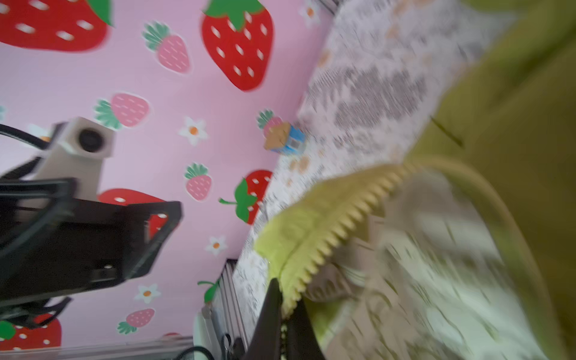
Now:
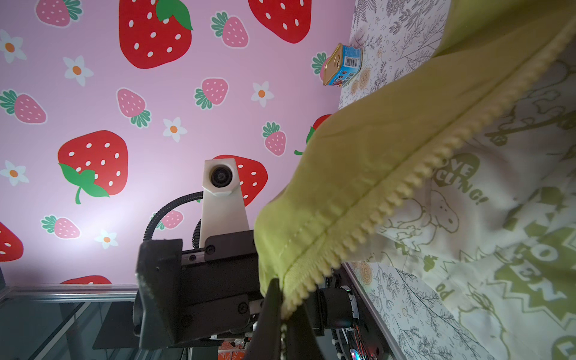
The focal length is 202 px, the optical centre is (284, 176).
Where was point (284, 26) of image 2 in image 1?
[236, 70]
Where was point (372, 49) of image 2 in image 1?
[315, 143]
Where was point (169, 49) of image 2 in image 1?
[65, 36]
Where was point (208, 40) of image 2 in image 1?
[133, 47]
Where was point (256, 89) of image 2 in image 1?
[187, 124]
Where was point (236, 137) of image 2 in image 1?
[148, 171]
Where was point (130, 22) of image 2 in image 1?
out of view
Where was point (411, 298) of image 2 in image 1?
out of view
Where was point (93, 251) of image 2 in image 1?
out of view
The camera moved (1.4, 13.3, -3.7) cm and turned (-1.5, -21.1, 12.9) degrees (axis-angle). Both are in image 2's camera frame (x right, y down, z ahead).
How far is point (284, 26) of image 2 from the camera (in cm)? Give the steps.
In image 1: (236, 70)
Lens distortion: small, but non-square pixels can throw off triangulation
Depth ≈ 53.4 cm
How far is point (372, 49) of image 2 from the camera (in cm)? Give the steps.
In image 1: (315, 143)
Lens distortion: small, but non-square pixels can throw off triangulation
Depth ≈ 39.7 cm
